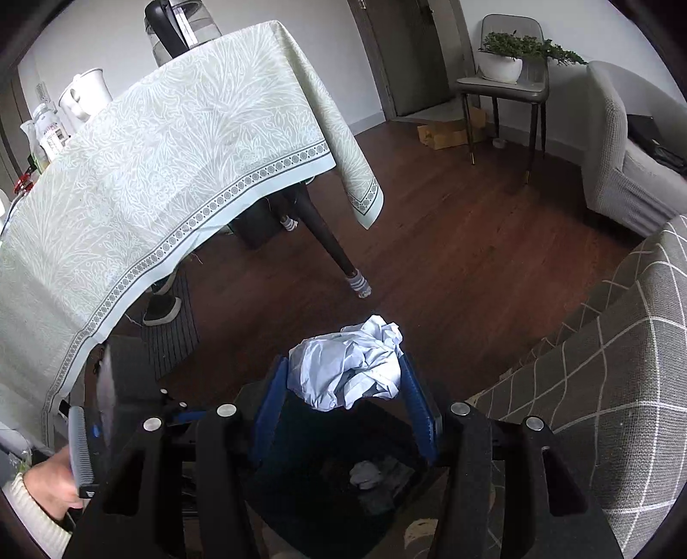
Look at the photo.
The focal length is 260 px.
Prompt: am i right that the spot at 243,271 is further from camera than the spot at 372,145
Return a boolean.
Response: false

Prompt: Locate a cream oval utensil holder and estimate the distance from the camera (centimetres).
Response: not in this picture

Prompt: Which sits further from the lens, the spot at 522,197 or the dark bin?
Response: the spot at 522,197

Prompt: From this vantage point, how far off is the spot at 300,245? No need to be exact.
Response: 103 cm

